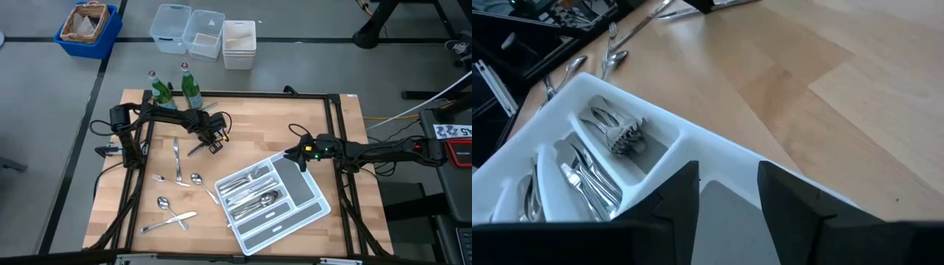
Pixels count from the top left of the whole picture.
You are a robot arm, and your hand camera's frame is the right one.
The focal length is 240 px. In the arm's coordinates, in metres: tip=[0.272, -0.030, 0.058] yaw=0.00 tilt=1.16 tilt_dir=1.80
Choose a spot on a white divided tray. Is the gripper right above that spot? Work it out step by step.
White divided tray: pixel (692, 140)
Where the gripper would land: (774, 225)
Error right in the picture ≈ -0.036 m
Error up in the picture ≈ 0.051 m
Picture right, in the arm's axes = (cos(yaw), sin(yaw)) = (cos(0.00), sin(0.00)) = (1.000, 0.000)
Picture up, in the arm's axes = (-sin(yaw), cos(yaw)) = (0.000, 1.000)
Move = error right × picture right + error up × picture up = -0.036 × (1.000, 0.000) + 0.051 × (0.000, 1.000) = (-0.036, 0.051) m
New position = tip + move = (0.272, -0.030) + (-0.036, 0.051) = (0.236, 0.021) m
Length of the move = √((-0.036)² + 0.051²) = 0.062 m
Lined up (within 0.02 m)? 0.062 ≥ 0.02, so no
